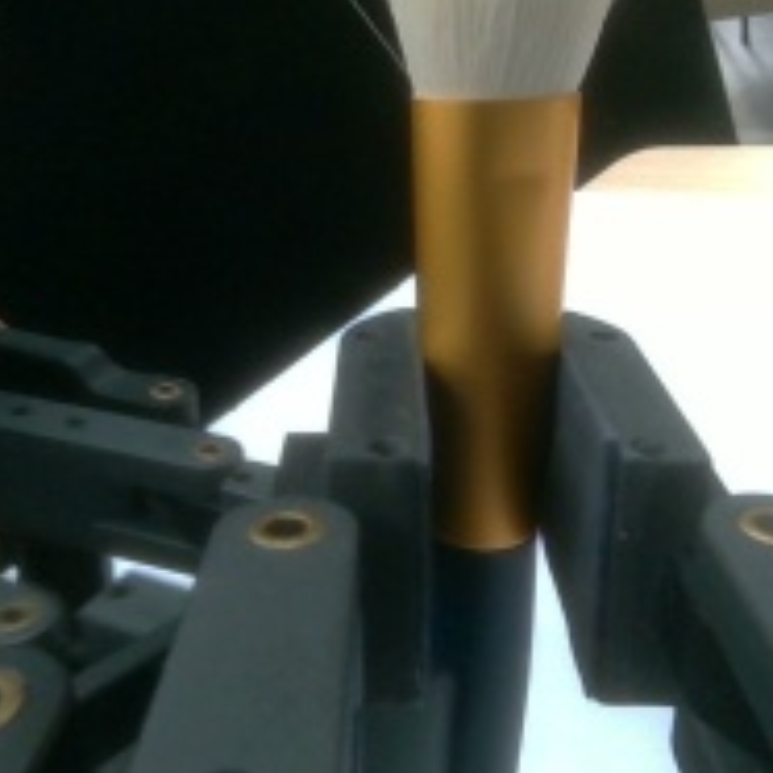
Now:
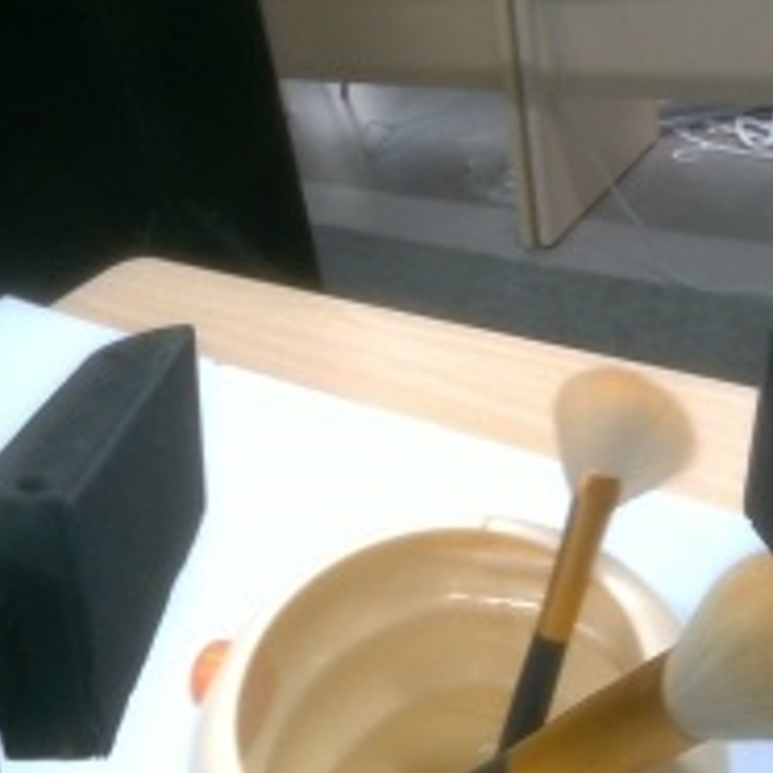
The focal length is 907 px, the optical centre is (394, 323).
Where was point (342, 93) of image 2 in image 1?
[743, 38]
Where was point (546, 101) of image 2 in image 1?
out of view
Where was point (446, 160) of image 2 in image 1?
out of view
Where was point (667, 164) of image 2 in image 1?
out of view
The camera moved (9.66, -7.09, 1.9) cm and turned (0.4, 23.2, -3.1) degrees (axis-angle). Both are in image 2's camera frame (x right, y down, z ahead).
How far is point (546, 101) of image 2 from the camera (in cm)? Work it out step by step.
Match in image 1: out of view, so can't triangulate
Depth by eye ≈ 164.2 cm
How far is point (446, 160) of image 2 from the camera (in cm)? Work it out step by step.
Match in image 1: out of view, so can't triangulate
Depth by eye ≈ 222.5 cm
